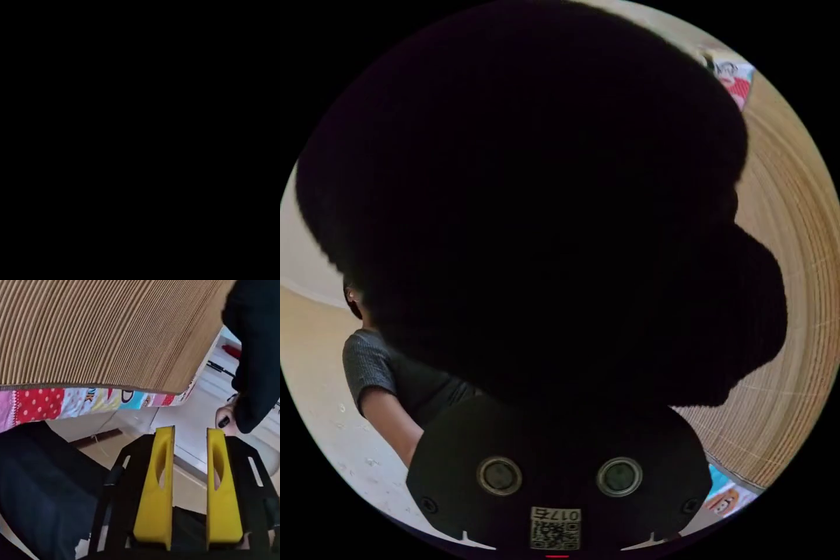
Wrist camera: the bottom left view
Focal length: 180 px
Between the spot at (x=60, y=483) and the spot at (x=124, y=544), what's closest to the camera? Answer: Of the spot at (x=60, y=483) and the spot at (x=124, y=544), the one in front from the camera's view is the spot at (x=124, y=544).
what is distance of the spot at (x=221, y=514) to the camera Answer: The z-distance from the camera to the spot at (x=221, y=514) is 6.0 cm.
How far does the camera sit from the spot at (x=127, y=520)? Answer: The spot at (x=127, y=520) sits 6.8 cm from the camera.
